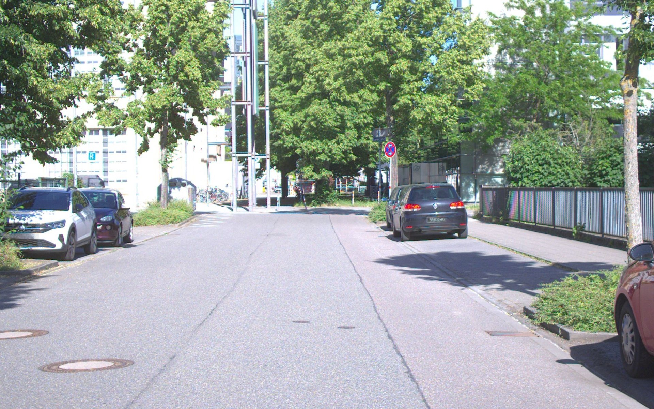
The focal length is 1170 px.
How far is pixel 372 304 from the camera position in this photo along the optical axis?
47.8 ft

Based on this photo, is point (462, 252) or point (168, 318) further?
point (462, 252)

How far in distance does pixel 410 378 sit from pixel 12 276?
39.8ft

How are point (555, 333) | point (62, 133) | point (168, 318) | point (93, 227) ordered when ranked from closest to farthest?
point (555, 333), point (168, 318), point (62, 133), point (93, 227)

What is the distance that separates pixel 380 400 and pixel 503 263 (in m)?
13.2

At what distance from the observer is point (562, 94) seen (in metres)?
62.8

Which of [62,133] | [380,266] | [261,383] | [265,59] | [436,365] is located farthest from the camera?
[265,59]

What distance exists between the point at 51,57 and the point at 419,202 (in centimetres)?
1214

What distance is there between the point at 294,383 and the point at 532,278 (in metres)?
9.40

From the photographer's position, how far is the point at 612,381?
915 centimetres

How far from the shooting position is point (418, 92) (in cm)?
4361

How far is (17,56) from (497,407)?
50.1 feet

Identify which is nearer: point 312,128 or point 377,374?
point 377,374

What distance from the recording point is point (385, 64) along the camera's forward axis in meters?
43.5

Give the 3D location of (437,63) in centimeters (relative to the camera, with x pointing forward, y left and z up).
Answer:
(4344, -420, 505)

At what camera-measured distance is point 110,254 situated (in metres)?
25.8

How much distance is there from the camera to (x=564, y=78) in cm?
6144

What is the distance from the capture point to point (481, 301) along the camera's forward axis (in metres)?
15.1

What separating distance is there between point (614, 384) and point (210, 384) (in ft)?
10.1

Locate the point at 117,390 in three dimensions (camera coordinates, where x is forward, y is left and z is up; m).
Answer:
(8.53, 1.52, -1.38)

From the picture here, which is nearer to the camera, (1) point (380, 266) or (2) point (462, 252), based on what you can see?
(1) point (380, 266)

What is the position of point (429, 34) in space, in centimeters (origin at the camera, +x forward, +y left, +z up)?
(4597, -412, 650)

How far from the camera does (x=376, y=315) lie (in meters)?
13.5
